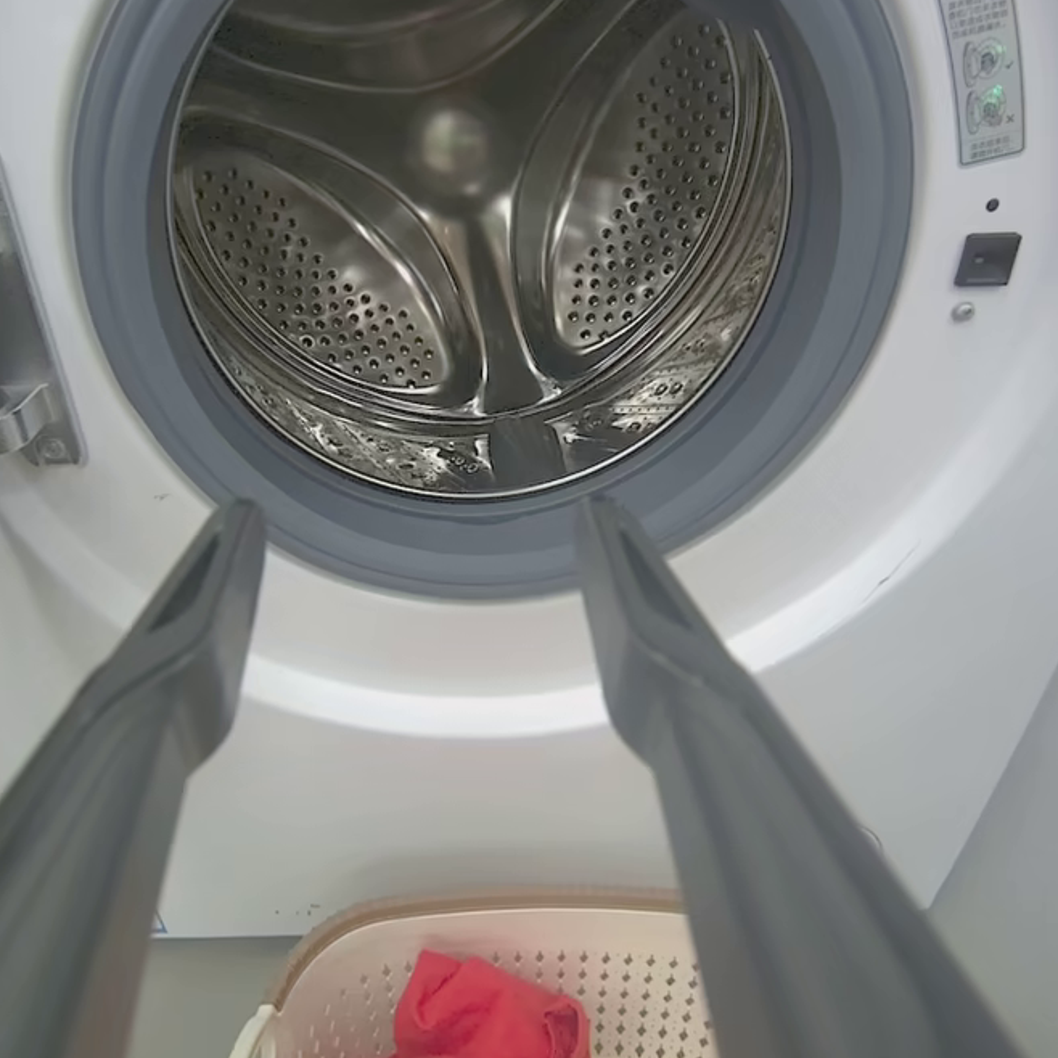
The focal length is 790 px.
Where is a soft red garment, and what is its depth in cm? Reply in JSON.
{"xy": [479, 1025], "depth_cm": 41.6}
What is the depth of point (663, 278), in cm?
73.2
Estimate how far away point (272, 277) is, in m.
0.738
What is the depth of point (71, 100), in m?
0.299
